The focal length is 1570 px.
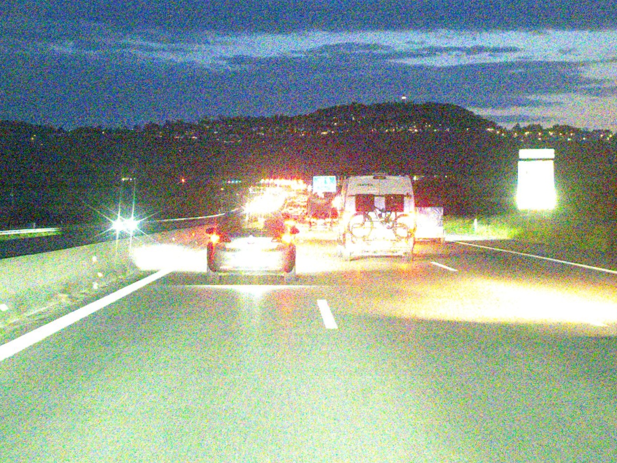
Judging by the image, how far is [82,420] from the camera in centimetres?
1135

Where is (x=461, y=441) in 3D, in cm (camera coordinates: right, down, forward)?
(101, 138, 1035)

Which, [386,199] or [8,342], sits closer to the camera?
[8,342]

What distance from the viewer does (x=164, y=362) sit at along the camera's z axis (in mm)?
15592

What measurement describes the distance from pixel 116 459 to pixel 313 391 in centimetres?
380

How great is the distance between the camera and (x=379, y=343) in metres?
18.2

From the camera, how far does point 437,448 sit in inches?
399

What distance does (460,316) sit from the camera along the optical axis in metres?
22.6

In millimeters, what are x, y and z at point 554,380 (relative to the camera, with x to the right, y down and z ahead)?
(2221, 1336, 14213)

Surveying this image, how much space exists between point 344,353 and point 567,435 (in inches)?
242

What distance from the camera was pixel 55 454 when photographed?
9.85m

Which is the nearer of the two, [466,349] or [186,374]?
[186,374]

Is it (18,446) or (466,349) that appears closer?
(18,446)

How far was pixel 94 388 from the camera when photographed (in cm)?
1344

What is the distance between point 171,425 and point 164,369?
400cm

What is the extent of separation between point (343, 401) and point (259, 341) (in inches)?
223

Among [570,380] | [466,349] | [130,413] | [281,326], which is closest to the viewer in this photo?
[130,413]

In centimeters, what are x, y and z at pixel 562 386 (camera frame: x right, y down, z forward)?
(223, 136, 1382)

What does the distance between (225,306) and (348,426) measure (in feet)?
43.5

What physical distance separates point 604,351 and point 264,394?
534 centimetres

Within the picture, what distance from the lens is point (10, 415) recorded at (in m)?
11.7

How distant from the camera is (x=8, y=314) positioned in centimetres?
1973

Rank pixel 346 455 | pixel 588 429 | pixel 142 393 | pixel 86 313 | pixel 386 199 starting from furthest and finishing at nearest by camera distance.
pixel 386 199 → pixel 86 313 → pixel 142 393 → pixel 588 429 → pixel 346 455
